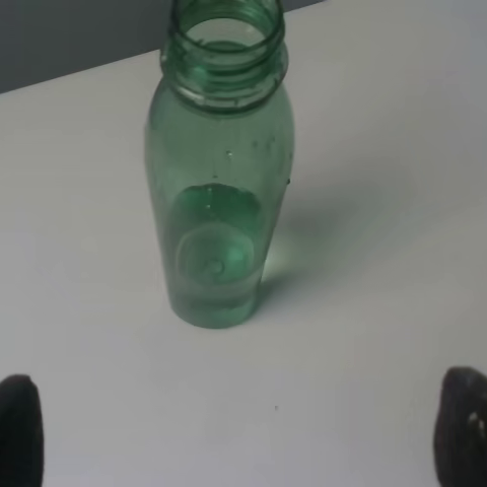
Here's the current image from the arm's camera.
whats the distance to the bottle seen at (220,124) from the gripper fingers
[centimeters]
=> approx. 12.6 centimeters
